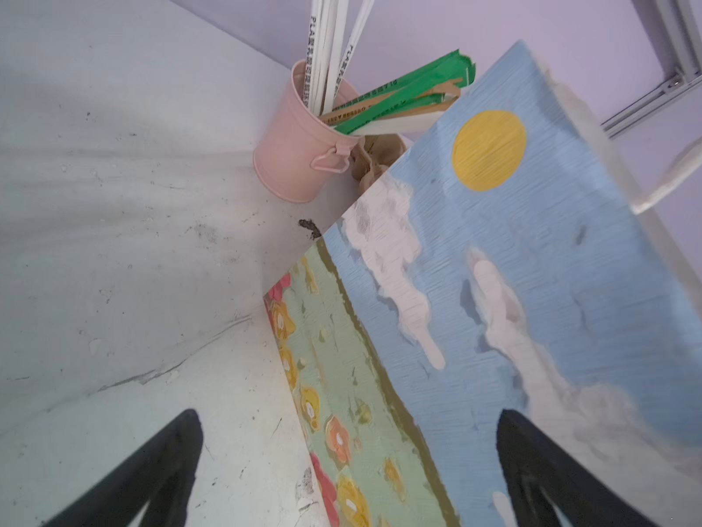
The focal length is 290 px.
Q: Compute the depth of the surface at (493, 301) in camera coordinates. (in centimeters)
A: ~13.0 cm
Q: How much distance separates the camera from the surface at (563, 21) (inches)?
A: ~18.6 in
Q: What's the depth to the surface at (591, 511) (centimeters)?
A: ~6.0 cm
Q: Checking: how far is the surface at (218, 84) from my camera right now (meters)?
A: ~0.375 m
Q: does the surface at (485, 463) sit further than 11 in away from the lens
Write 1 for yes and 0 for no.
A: 0
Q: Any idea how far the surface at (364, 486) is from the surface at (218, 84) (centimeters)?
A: ~43.4 cm
